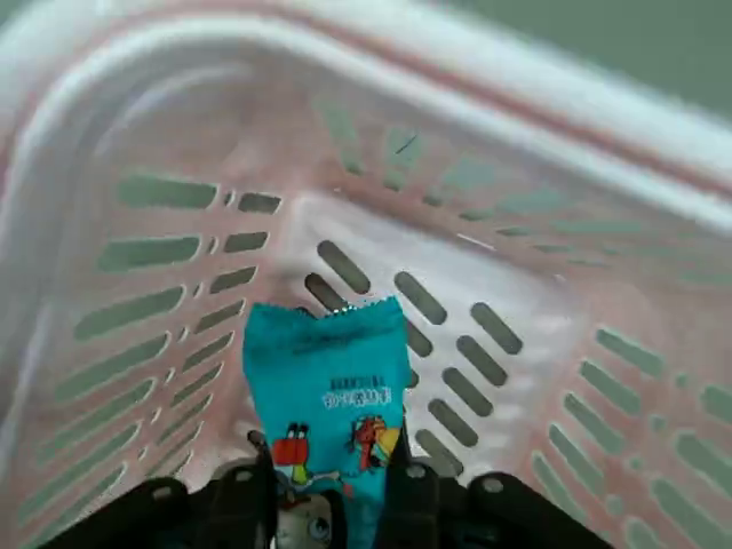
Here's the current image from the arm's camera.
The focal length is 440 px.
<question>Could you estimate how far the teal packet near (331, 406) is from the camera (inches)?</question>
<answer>4.6 in.</answer>
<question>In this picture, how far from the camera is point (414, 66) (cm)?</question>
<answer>6.5 cm.</answer>
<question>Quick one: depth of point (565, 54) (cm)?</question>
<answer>20.2 cm.</answer>
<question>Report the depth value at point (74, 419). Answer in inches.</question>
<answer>4.4 in.</answer>
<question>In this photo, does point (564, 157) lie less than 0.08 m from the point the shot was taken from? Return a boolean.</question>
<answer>True</answer>
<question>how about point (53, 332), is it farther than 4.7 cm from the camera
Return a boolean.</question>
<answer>True</answer>
